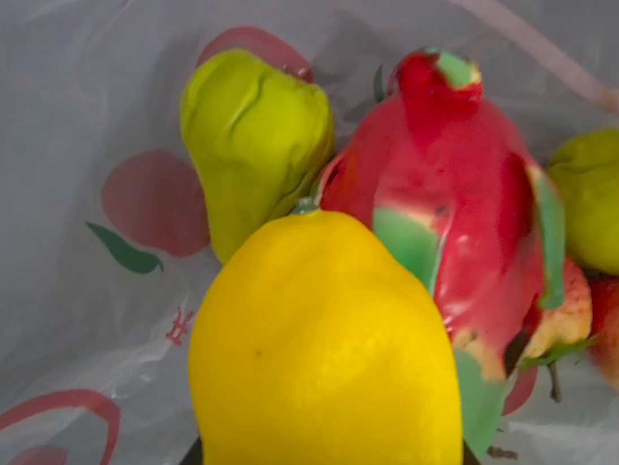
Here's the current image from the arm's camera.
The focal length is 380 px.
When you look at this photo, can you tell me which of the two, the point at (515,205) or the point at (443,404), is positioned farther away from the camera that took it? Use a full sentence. In terms of distance to the camera, between the point at (515,205) and the point at (443,404) the larger belongs to the point at (515,205).
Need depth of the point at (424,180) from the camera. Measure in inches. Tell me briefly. The point at (424,180) is at a depth of 4.9 in.
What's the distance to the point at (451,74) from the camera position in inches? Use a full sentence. Seen from the camera, the point at (451,74) lies at a depth of 5.3 in.
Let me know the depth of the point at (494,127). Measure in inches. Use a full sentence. In this image, the depth of the point at (494,127) is roughly 5.3 in.
